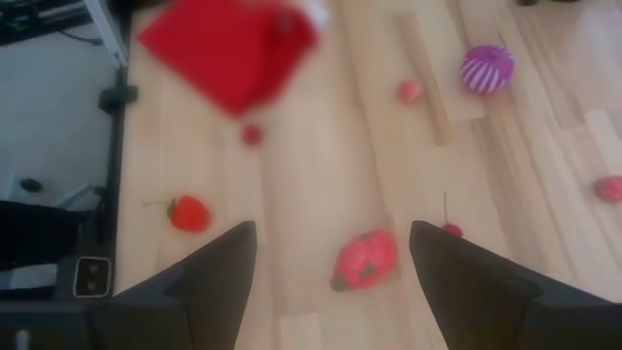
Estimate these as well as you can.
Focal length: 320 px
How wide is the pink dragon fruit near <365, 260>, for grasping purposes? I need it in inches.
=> 2.4 inches.
